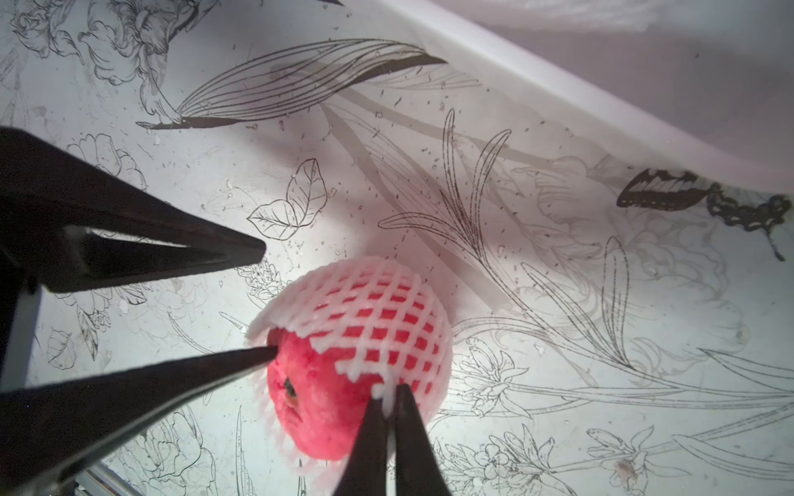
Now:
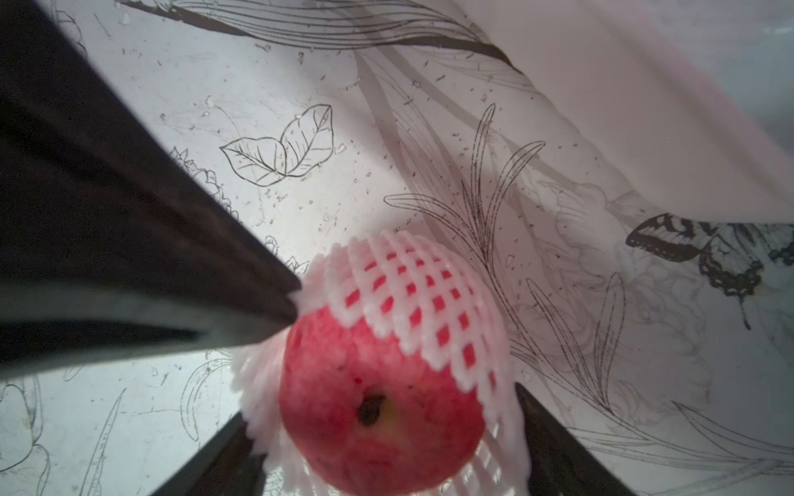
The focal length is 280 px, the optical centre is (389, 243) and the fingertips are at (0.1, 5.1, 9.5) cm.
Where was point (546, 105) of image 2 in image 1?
[503, 92]
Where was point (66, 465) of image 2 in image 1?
[223, 459]
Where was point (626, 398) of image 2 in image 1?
[646, 353]
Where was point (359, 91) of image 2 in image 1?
[334, 138]
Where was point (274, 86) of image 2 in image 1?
[269, 156]
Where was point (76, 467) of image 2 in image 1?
[229, 459]
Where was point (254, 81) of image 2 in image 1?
[254, 157]
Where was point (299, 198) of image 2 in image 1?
[313, 242]
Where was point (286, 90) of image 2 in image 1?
[279, 157]
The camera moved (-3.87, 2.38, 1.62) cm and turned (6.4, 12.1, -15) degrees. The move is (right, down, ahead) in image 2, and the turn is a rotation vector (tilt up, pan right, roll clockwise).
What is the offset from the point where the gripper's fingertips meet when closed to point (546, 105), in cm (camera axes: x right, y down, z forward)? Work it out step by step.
In image 1: (503, 92)
Lens distortion: small
Without the rotation = (503, 92) rotated by (-6.4, -12.1, 15) degrees = (463, 162)
Disparity in x = 463 − 546 = -83 px
Pixels from centre = 463 − 389 = 74 px
Depth = (focal length × move right − pixels from centre × move ahead) / disparity = (280 × (-3.87) − 74 × 1.62) / (-83) = (-1083.6 − 119.88) / (-83) = -1203.48 / (-83) = 14.5 cm
Right of the camera ≈ 8.1 cm
Down from the camera ≈ -6.7 cm
From the fingertips = (right, down, depth) − fingertips = (8.1, -6.7, 14.5) − (0.1, 5.1, 9.5) = (8.0, -11.8, 5.0) cm
Between the fingers? no
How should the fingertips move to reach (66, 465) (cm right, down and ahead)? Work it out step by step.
In image 1: (223, 459)
Lens distortion: small, but non-square pixels can throw off triangulation
Depth ≈ 16.4 cm
Right of the camera ≈ -19.0 cm
Down from the camera ≈ 12.2 cm
From the fingertips = (right, down, depth) − fingertips = (-19.0, 12.2, 16.4) − (0.1, 5.1, 9.5) = (-19.1, 7.1, 6.9) cm
Between the fingers? no
